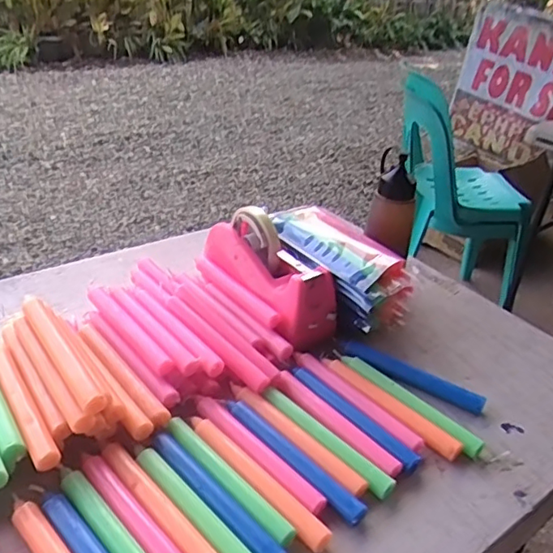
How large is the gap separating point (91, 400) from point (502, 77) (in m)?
2.087

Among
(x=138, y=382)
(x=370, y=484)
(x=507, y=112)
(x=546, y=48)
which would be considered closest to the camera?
(x=370, y=484)

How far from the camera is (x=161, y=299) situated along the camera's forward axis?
0.621 metres

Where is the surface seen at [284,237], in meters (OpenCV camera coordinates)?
(0.009, -0.046, 0.665)

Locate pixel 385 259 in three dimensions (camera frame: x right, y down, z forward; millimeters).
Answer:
(115, -18, 605)

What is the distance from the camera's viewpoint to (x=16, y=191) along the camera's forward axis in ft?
7.602

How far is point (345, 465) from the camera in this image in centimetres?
49.7

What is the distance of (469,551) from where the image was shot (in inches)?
18.05

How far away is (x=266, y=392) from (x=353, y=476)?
120 mm

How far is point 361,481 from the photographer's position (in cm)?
48.8

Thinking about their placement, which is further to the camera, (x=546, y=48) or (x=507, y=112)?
(x=507, y=112)

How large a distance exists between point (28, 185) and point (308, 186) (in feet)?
3.891

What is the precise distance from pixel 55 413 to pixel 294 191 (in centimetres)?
210.8

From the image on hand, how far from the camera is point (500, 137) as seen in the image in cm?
227.2

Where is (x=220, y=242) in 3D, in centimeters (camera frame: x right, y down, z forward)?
(-6.7, -4.2, 69.0)

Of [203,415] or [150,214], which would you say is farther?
[150,214]

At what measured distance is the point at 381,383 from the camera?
0.590 metres

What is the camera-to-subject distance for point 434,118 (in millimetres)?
1498

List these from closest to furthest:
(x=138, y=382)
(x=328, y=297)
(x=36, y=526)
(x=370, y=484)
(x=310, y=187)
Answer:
(x=36, y=526)
(x=370, y=484)
(x=138, y=382)
(x=328, y=297)
(x=310, y=187)

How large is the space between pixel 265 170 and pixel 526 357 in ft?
6.943

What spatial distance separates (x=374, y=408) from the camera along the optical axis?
56.2cm

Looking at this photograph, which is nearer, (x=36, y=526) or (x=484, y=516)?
(x=36, y=526)

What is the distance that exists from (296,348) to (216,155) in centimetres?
226.9
